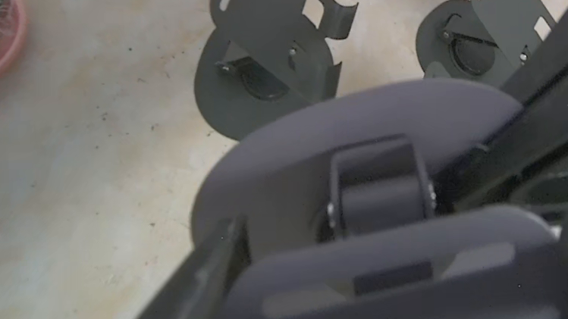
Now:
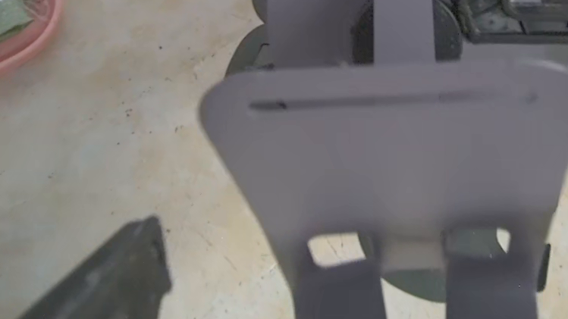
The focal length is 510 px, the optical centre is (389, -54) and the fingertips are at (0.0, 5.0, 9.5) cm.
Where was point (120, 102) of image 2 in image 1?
[95, 107]
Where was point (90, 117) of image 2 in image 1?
[66, 125]
